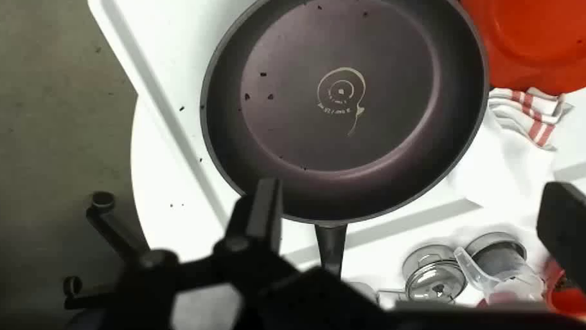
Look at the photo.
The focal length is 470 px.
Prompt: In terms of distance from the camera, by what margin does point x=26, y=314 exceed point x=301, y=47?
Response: around 1.432 meters

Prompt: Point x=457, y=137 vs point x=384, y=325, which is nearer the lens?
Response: point x=384, y=325

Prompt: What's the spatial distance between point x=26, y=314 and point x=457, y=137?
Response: around 1.966 meters

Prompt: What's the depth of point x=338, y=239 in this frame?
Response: around 0.626 meters

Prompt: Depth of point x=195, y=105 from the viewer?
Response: around 0.556 meters

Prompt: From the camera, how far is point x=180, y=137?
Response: around 0.571 meters

